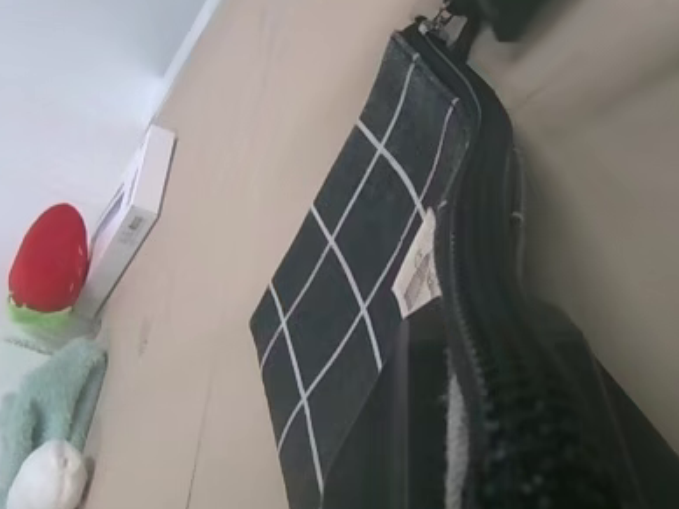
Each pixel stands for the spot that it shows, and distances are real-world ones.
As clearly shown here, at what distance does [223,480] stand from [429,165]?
155 mm

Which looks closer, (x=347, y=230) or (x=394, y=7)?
(x=347, y=230)

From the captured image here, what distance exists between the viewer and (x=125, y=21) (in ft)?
2.99

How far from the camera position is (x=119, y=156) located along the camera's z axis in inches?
32.22

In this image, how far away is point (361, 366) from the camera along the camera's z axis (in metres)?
0.16

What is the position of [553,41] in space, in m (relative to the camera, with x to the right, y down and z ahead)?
(0.051, -0.051, 0.162)

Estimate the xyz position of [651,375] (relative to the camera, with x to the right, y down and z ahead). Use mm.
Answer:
(48, 19, 103)

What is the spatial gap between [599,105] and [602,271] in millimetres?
39

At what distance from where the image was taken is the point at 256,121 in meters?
0.40

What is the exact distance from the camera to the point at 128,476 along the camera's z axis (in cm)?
38.4

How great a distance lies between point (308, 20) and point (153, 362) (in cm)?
21.7

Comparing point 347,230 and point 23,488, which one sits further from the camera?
point 23,488

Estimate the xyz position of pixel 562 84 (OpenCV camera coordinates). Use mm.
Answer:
(50, -38, 153)

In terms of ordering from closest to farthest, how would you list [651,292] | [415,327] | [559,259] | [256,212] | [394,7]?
[415,327] < [651,292] < [559,259] < [394,7] < [256,212]

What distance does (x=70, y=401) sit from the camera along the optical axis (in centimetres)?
51.9

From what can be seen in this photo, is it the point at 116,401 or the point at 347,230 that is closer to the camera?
the point at 347,230

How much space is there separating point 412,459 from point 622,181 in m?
0.08

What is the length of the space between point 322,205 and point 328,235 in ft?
0.05

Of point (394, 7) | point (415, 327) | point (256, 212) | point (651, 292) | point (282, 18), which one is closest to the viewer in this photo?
point (415, 327)

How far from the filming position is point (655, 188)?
0.383 feet

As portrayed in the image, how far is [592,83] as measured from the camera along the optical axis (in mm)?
143

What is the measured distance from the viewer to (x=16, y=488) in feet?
1.51

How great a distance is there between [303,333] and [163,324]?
254 millimetres
